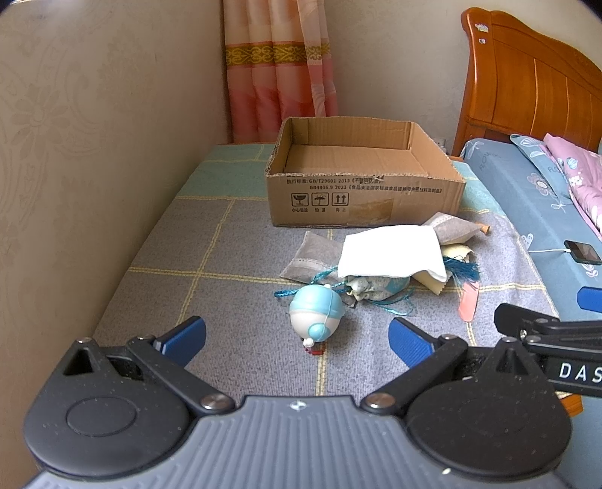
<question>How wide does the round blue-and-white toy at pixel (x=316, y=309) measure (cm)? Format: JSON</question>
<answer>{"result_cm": 4.8}</answer>
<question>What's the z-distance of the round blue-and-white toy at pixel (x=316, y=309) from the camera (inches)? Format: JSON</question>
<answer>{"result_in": 9.0}</answer>
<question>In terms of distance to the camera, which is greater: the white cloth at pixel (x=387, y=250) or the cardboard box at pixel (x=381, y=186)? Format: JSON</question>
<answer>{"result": "cardboard box"}</answer>
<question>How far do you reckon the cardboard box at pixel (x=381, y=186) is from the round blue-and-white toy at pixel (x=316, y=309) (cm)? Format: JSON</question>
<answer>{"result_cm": 17.5}</answer>
